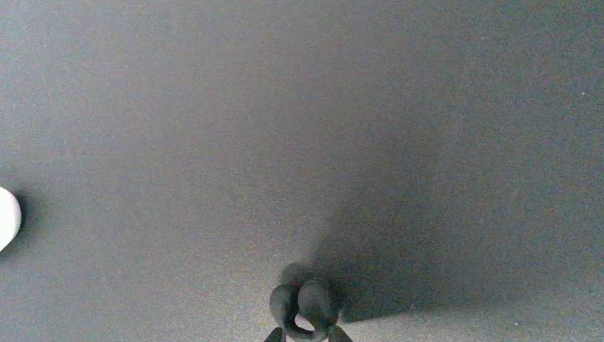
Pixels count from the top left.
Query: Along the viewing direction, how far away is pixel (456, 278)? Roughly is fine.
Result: 103mm
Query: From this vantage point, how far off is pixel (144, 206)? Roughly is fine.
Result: 153mm
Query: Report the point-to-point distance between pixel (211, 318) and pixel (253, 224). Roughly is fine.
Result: 48mm
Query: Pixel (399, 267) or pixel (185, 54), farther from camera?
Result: Pixel (185, 54)
